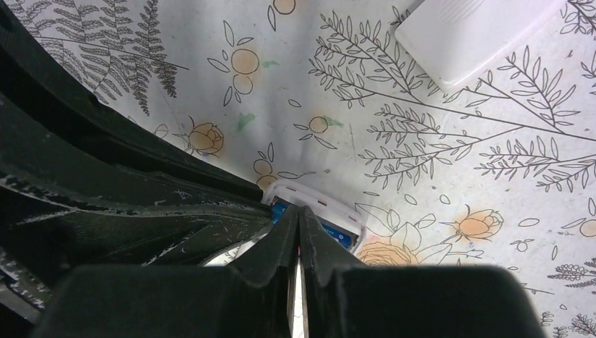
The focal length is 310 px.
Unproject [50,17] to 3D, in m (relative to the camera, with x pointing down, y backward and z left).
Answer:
(-0.071, -0.149, 0.117)

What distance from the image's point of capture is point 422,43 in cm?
11.8

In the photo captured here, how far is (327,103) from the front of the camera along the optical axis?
0.457ft

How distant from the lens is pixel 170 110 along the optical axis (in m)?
0.156

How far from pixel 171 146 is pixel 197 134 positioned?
0.038 m

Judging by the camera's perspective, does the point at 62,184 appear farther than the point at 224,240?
No

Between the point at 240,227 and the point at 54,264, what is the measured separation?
6.5 cm

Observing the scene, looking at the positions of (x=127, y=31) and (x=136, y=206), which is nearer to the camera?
(x=136, y=206)

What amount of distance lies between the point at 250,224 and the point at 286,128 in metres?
0.047

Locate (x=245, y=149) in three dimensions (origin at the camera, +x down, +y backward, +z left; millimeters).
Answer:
(-10, -157, 26)

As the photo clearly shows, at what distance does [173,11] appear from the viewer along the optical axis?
0.136 meters

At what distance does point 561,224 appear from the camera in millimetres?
141

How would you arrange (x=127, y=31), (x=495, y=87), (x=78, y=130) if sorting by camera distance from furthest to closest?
(x=127, y=31), (x=495, y=87), (x=78, y=130)

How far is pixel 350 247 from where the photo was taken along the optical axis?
6.25 inches

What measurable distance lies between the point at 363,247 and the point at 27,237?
0.454 feet

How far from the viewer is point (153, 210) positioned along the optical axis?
94 millimetres

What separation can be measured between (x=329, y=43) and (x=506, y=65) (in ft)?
0.228

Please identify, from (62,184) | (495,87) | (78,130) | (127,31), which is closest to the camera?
(62,184)

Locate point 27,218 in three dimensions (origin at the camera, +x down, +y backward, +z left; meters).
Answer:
(0.012, -0.077, 0.067)

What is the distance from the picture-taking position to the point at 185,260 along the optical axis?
0.130m

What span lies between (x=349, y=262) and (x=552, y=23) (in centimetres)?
11.4

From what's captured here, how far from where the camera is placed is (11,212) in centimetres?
7.4

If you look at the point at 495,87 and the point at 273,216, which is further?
the point at 273,216
